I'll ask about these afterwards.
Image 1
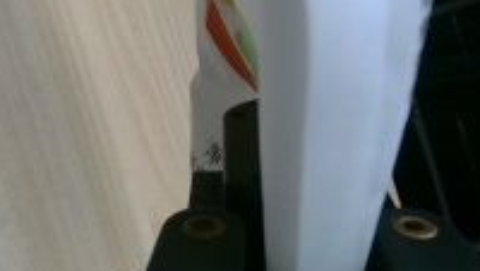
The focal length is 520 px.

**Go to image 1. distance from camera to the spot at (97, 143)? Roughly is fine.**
The camera is 22 cm from the spot at (97, 143).

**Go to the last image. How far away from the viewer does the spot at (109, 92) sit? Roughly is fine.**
It's roughly 23 cm from the lens.

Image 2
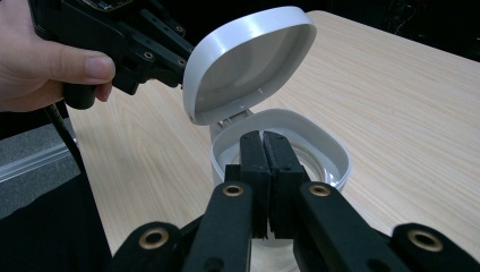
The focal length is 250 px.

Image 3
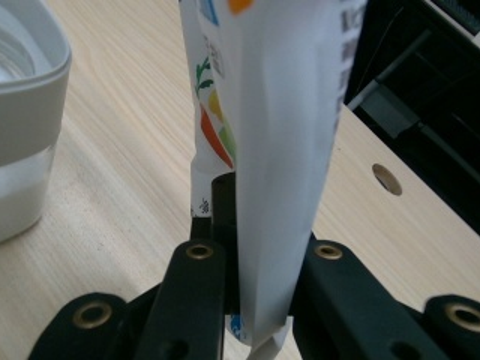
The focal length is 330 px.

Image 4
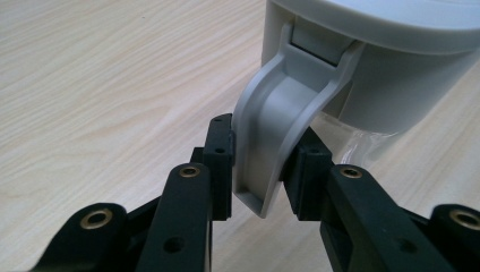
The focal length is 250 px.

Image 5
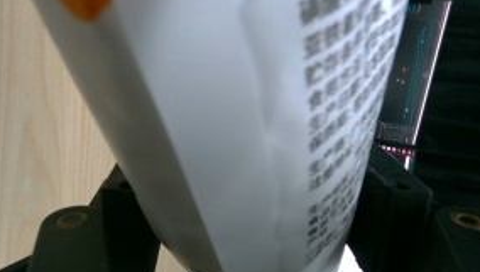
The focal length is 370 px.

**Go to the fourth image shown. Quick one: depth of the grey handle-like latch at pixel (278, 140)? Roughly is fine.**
Looks like 9 cm.

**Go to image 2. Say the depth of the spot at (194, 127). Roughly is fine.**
Close to 32 cm.

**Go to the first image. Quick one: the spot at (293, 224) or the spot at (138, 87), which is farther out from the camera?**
The spot at (138, 87) is further away.

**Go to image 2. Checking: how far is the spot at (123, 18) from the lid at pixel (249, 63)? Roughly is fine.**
My estimate is 9 cm.

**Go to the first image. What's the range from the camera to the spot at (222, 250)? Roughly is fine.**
Close to 7 cm.

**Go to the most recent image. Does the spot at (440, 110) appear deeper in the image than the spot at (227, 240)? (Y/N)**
Y

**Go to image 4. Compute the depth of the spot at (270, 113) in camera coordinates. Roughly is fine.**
Roughly 9 cm.

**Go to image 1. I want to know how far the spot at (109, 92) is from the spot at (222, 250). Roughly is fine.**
Around 18 cm.

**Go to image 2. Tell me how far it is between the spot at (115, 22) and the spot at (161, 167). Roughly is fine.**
Roughly 16 cm.

